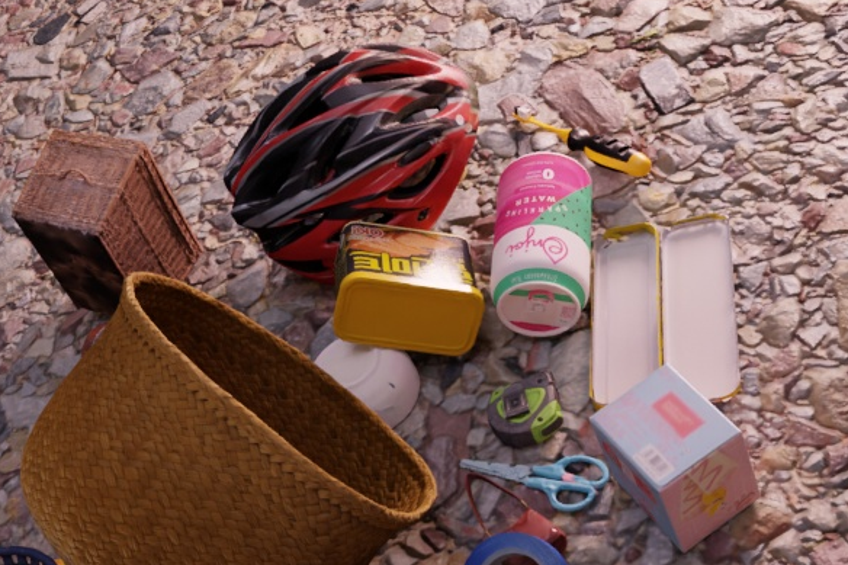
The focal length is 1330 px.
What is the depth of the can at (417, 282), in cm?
122.8
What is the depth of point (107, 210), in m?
1.34
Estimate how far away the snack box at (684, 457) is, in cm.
102.6
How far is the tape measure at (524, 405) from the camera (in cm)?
114.7
